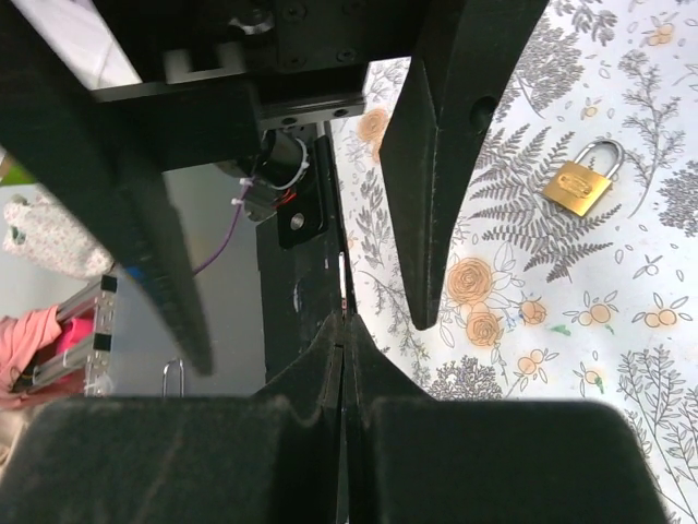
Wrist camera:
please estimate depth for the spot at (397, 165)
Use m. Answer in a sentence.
Looking through the camera, the spot at (397, 165) is about 0.153 m away.
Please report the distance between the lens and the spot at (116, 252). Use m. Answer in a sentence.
The camera is separated from the spot at (116, 252) by 0.113 m.
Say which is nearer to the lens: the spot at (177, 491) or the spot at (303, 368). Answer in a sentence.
Out of the spot at (177, 491) and the spot at (303, 368), closest to the camera is the spot at (177, 491).
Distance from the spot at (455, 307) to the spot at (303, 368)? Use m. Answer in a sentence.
The real-world distance between the spot at (303, 368) and the spot at (455, 307) is approximately 0.277 m.
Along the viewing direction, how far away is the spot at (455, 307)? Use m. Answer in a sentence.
The spot at (455, 307) lies at roughly 0.354 m from the camera.
